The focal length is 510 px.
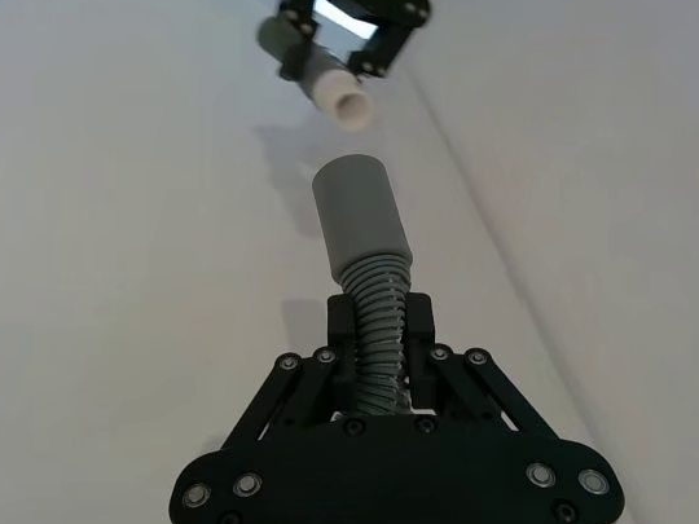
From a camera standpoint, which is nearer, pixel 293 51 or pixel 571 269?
pixel 293 51

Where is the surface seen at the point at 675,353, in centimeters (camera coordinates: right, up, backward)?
(28.3, -8.0, -43.5)

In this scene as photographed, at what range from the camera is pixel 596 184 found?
542 mm

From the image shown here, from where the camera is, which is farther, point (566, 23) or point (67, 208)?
point (566, 23)

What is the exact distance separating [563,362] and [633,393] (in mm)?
70

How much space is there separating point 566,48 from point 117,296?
0.59 m

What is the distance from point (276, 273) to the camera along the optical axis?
1.220ft

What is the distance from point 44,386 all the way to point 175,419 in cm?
6.5

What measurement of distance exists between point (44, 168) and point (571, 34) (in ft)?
1.94

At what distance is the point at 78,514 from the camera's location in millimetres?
226

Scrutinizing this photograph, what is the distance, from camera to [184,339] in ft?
0.98

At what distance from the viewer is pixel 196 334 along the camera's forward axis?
1.003 ft

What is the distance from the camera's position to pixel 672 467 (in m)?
0.42

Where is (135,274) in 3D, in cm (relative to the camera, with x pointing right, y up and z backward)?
(-13.2, -0.8, -31.5)

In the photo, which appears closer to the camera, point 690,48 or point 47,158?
point 47,158

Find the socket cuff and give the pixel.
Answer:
[357, 214]

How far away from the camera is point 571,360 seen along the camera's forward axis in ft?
1.68

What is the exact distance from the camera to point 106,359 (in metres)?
0.28
